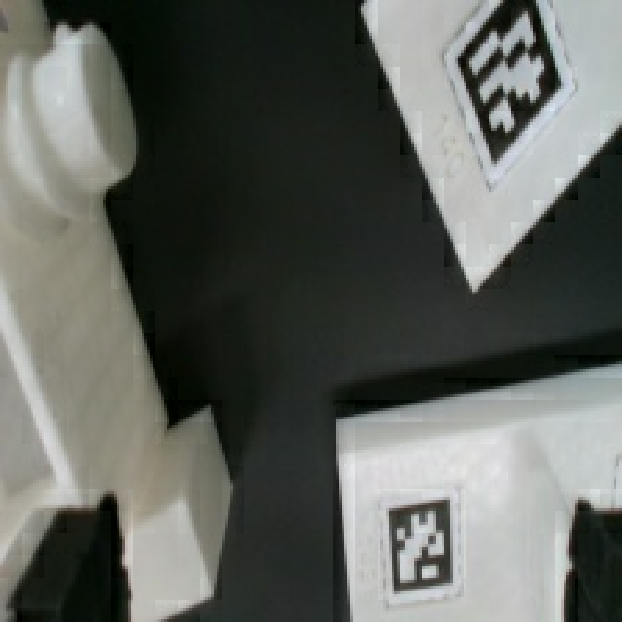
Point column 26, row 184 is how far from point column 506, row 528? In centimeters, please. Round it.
15
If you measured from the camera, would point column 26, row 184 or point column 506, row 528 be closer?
point column 26, row 184
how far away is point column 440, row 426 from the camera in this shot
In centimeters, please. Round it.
14
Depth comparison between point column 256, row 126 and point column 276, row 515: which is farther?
point column 276, row 515
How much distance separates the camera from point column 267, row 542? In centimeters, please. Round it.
16
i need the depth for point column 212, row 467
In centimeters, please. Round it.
15
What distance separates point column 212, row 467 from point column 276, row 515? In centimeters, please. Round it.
3
